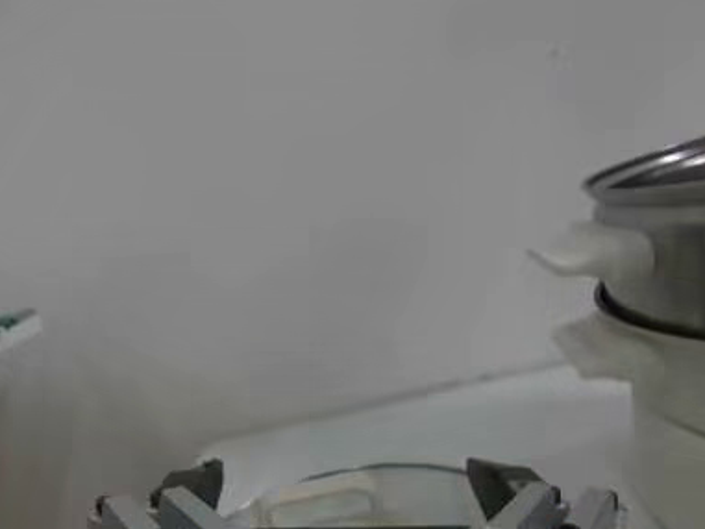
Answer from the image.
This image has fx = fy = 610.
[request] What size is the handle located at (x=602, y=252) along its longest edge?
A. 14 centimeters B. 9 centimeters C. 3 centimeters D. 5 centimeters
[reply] D. 5 centimeters
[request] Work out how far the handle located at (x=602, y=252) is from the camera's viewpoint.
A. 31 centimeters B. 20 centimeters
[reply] A. 31 centimeters
